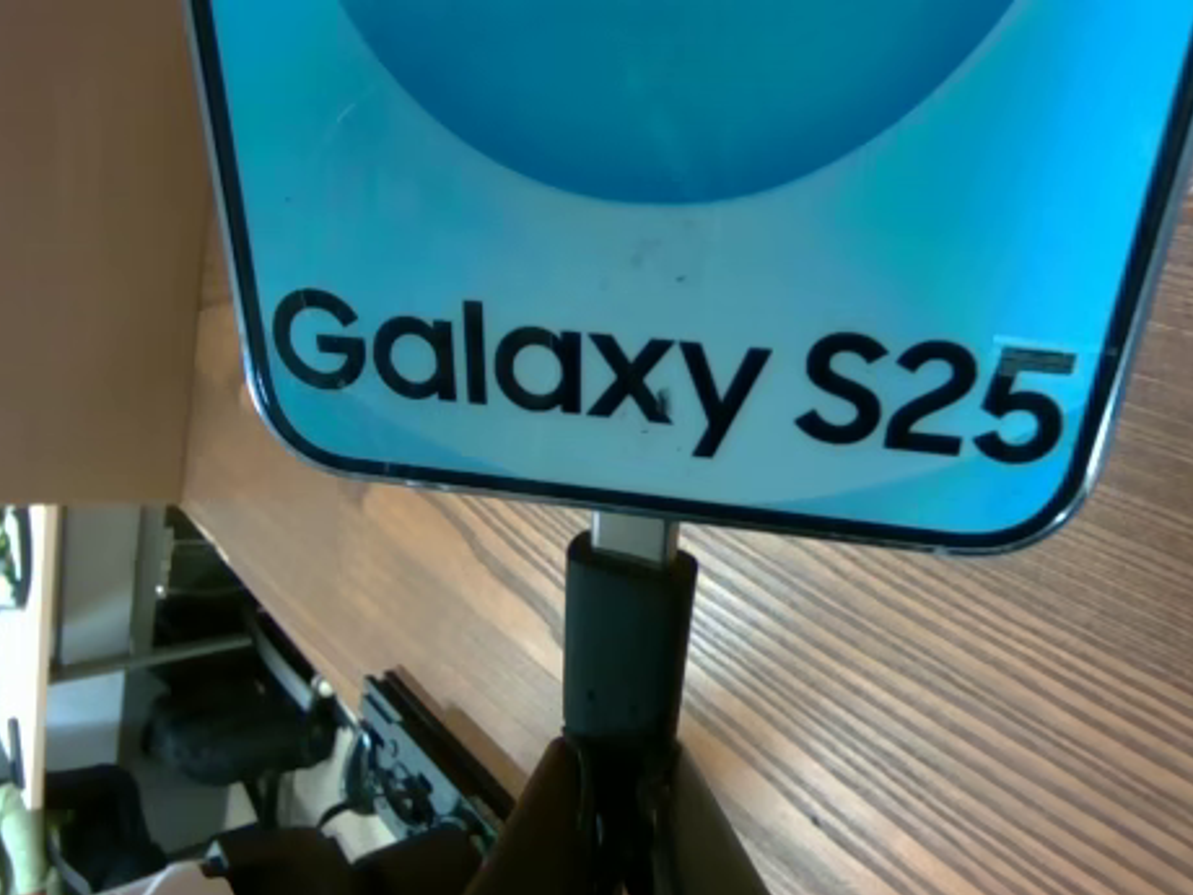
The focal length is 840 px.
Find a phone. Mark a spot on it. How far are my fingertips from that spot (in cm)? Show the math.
Where the fingertips would meet: pixel (618, 773), depth: about 9.5 cm
Phone: pixel (698, 260), depth: about 6.2 cm
Forward = object depth - fingertip depth = 6.2 - 9.5 = -3.3 cm
Right of the fingertips: about 0.6 cm
Down from the fingertips: about -5.0 cm
Distance = sqrt(forward^2 + right^2 + down^2) = sqrt((-3.3)^2 + 0.6^2 + (-5.0)^2) = 6.0 cm
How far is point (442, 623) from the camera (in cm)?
49.2
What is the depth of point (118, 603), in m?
2.034
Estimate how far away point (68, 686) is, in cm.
202.8
